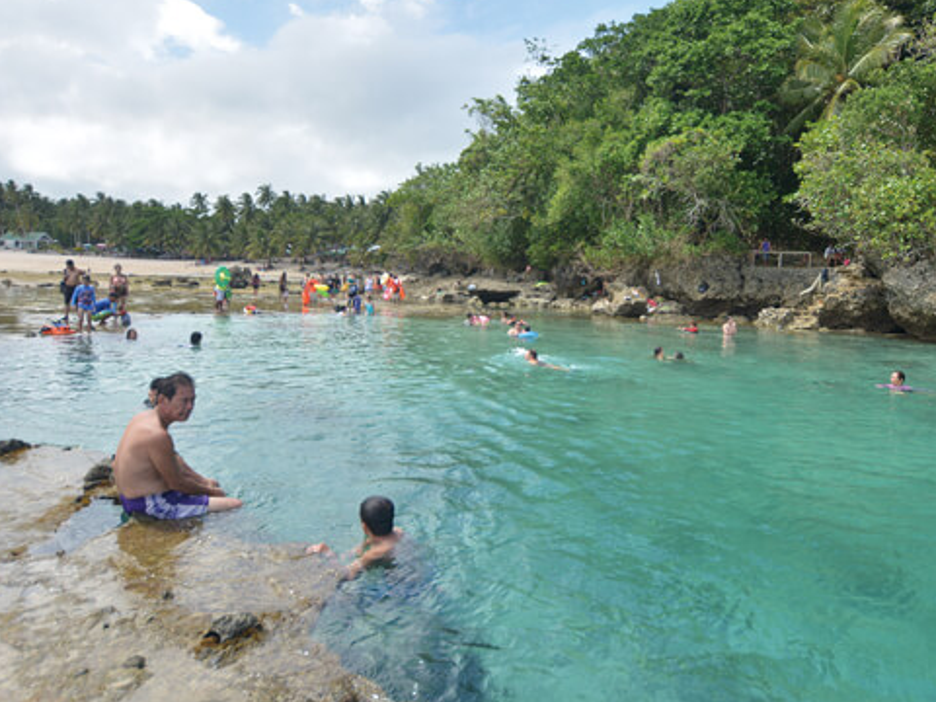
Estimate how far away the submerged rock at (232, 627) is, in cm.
396.8
